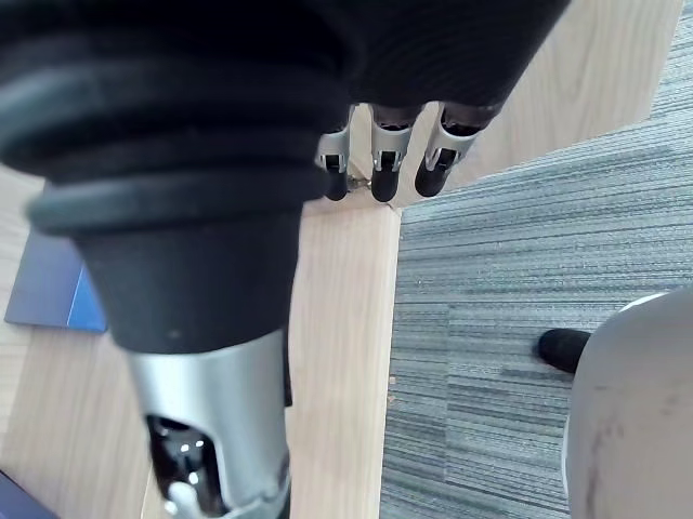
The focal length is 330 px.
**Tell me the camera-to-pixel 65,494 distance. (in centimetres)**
about 33.3 cm

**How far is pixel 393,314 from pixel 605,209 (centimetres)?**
about 40.3 cm

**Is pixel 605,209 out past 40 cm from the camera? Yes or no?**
yes

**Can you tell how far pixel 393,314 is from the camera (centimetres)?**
about 67.0 cm

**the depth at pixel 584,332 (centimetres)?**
about 47.9 cm

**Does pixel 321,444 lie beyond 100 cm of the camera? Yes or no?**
no

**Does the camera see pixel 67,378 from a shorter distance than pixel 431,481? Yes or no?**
yes

